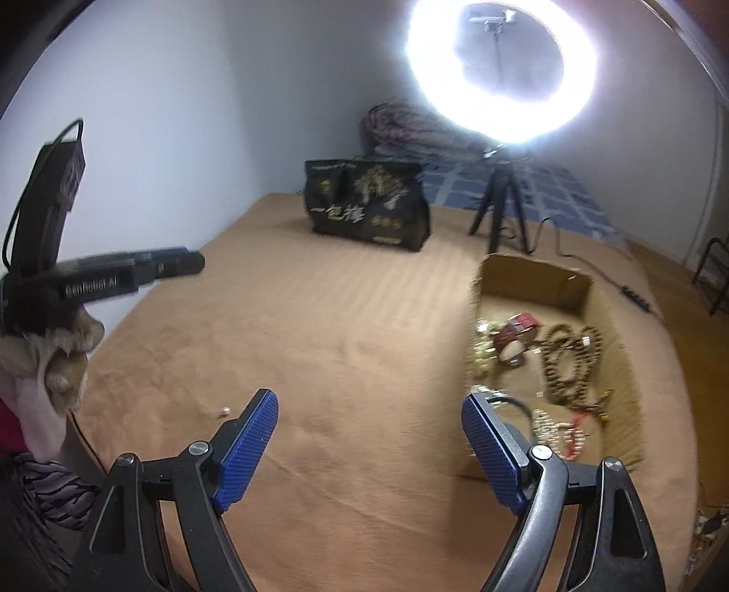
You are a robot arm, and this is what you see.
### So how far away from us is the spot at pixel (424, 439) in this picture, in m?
0.230 m

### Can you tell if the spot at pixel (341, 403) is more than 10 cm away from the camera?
yes

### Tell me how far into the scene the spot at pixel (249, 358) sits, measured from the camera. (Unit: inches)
12.4 in

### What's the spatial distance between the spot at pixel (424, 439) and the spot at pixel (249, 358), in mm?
220 mm

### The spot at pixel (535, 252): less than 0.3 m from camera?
no

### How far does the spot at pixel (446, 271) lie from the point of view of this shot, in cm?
40.9 cm

